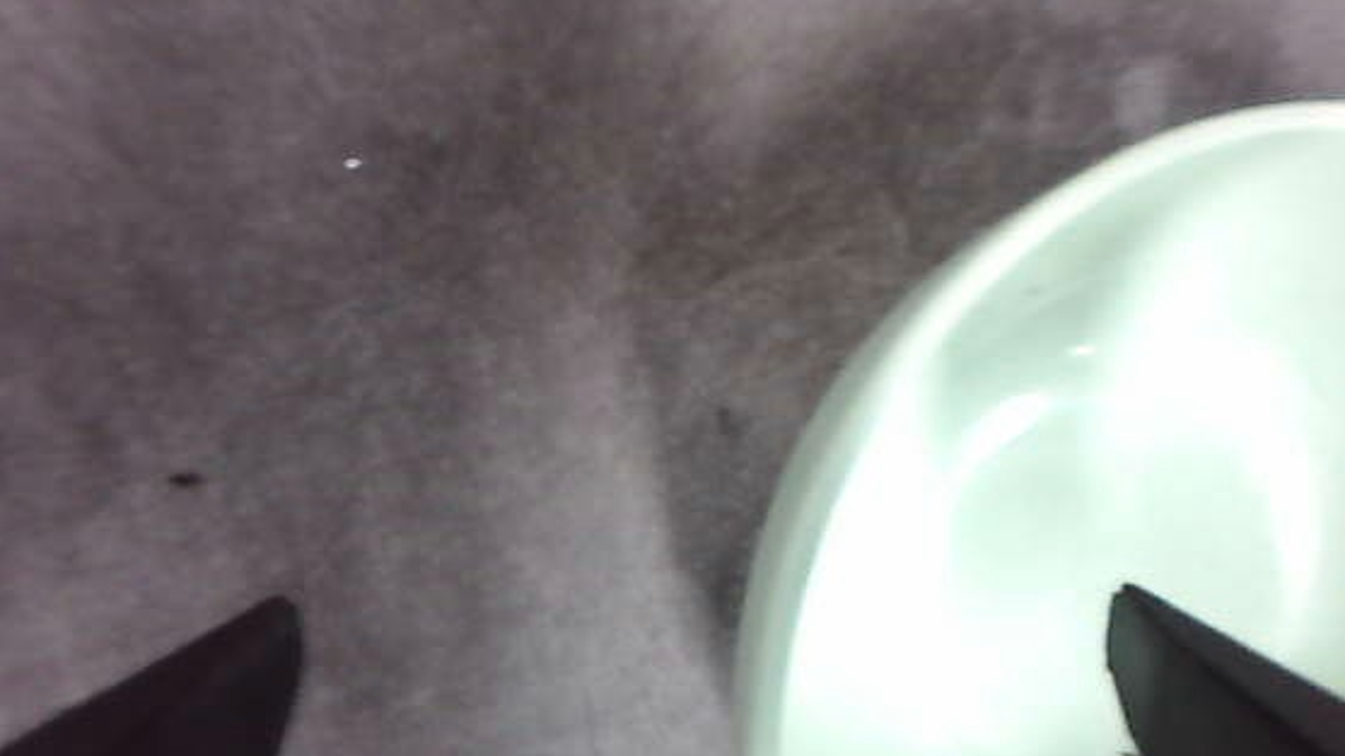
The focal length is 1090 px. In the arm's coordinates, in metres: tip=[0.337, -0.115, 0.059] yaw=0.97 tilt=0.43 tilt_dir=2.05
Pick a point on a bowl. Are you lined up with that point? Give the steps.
Bowl: pixel (1078, 503)
Where the gripper would land: (718, 622)
Offset right in the picture ≈ 0.066 m
Offset up in the picture ≈ 0.008 m
Picture right, in the arm's axes = (cos(yaw), sin(yaw)) = (cos(0.97), sin(0.97)) = (0.565, 0.825)
Picture up, in the arm's axes = (-sin(yaw), cos(yaw)) = (-0.825, 0.565)
Move = offset right × picture right + offset up × picture up = 0.066 × (0.565, 0.825) + 0.008 × (-0.825, 0.565) = (0.031, 0.059) m
Goal = tip + move = (0.337, -0.115) + (0.031, 0.059) = (0.368, -0.056) m
Distance to move = √(0.031² + 0.059²) = 0.067 m
Lined up (within 0.02 m)? 0.067 ≥ 0.02, so no
